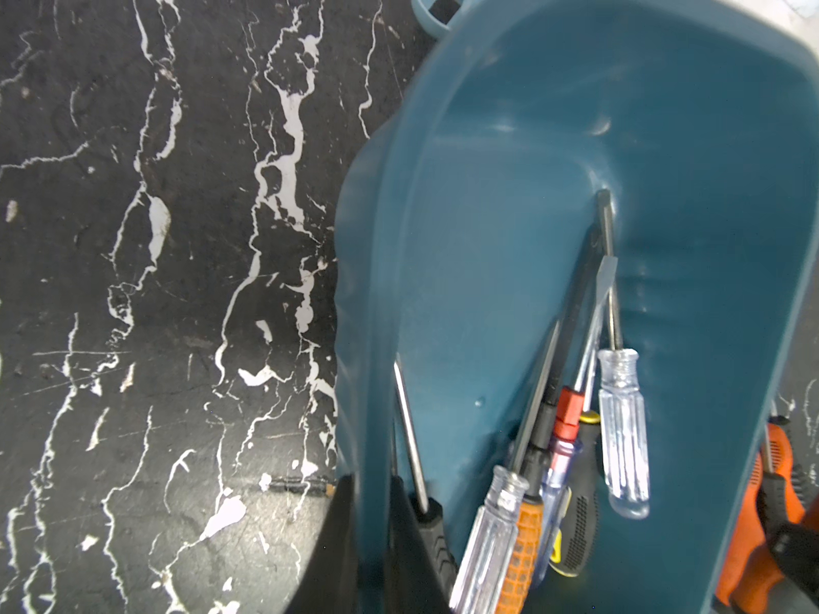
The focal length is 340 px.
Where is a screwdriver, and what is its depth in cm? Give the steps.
Location: (572, 395)
Opposite edges: (535, 585), (603, 256)
Apparent span = sqrt((603 - 535)**2 + (585 - 256)**2) = 336 px
True span ~ 15.2 cm
Depth = focal length * true span / apparent span = 340 * 15.2 / 336 = 15.4 cm
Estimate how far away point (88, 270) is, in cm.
14.6
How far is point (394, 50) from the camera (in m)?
0.18
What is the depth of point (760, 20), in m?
0.09
